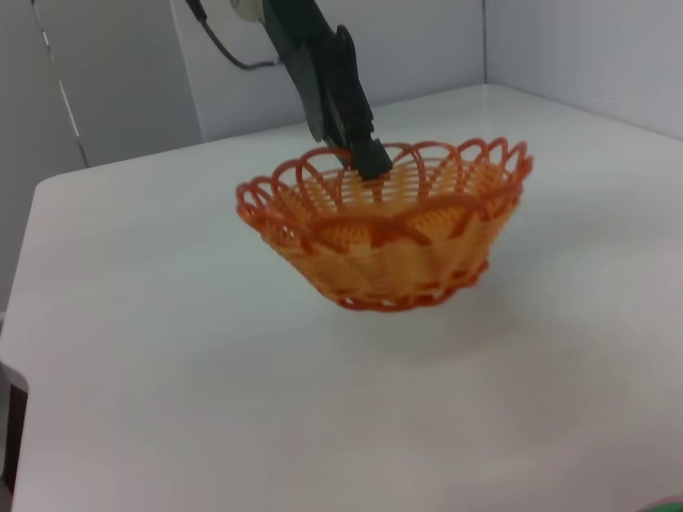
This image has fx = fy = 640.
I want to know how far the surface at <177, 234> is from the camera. around 56.3 cm
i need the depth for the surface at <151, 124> around 103.7 cm
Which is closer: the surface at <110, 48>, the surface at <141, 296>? the surface at <141, 296>
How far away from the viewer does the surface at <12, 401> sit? around 38.1 cm
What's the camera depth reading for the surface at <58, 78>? around 97.8 cm
